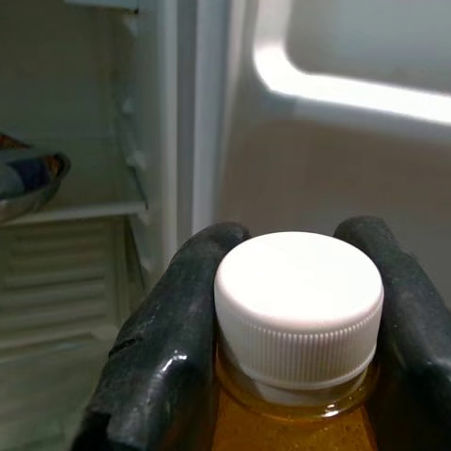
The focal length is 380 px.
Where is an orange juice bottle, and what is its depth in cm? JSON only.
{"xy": [299, 295], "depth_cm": 6.1}
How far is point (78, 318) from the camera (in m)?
0.456
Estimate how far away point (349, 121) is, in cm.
12.1
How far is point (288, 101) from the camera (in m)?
0.124
